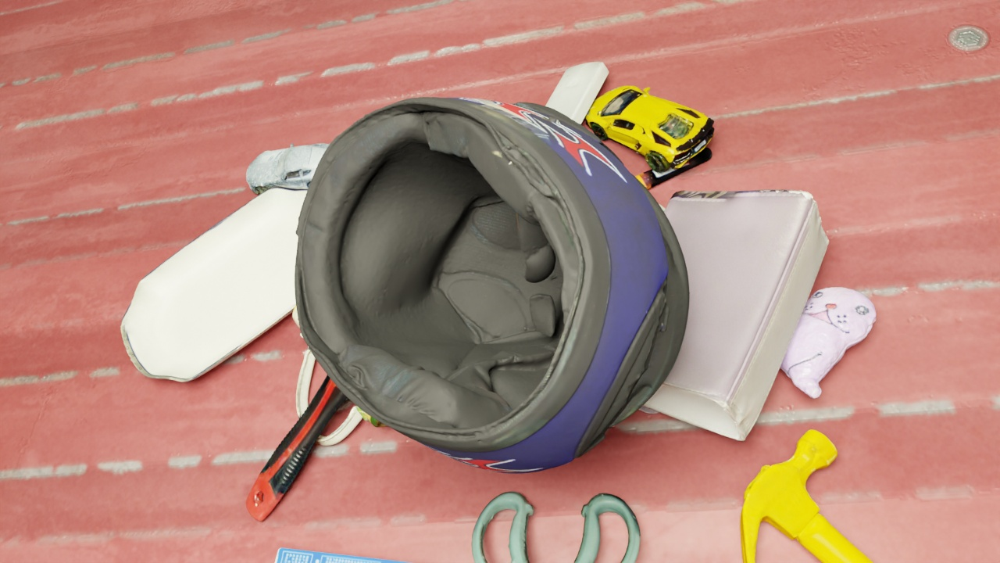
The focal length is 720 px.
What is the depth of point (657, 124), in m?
0.735
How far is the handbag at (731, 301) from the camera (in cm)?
61.9
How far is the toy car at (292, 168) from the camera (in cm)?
84.6
